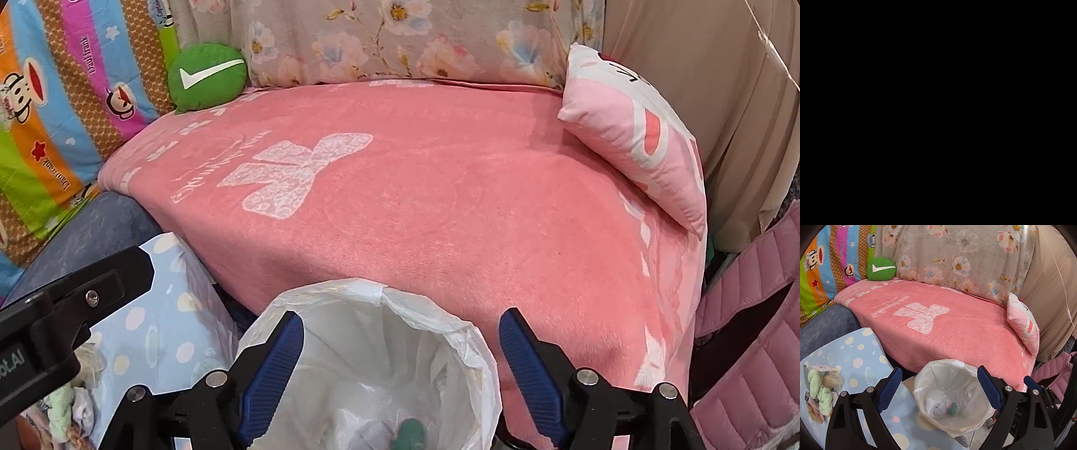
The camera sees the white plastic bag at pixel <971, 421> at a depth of 0.263 meters.
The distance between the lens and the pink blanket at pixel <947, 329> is 0.468 meters.
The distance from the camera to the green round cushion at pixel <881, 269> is 0.850 meters.
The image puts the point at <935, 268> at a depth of 0.814 meters.
